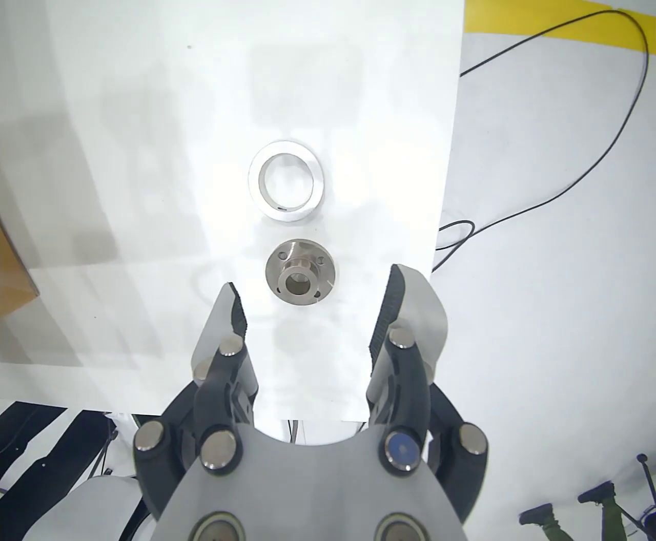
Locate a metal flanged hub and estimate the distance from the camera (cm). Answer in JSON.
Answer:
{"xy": [302, 271], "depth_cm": 19.0}

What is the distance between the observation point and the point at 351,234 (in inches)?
7.63

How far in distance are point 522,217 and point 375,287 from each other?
0.766 meters

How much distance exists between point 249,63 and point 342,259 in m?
0.147

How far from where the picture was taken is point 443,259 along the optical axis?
0.781m

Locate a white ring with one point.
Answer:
(286,187)

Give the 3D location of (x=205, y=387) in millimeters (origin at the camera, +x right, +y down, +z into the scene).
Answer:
(-33, 33, 71)

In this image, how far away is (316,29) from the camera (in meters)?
0.137

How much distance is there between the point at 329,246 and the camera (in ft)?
0.654

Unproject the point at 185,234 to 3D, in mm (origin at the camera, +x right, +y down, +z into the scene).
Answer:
(-111, -30, 201)

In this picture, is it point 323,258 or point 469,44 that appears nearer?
point 323,258

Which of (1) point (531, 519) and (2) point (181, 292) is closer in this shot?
(2) point (181, 292)

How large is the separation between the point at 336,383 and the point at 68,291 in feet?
0.935

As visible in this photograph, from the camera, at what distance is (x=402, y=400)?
6.8 centimetres

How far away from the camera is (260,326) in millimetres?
240

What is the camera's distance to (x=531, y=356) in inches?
35.72

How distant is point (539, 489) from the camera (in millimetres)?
1250

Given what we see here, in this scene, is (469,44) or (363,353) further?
(469,44)

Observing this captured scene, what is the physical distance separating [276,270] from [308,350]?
0.096 metres
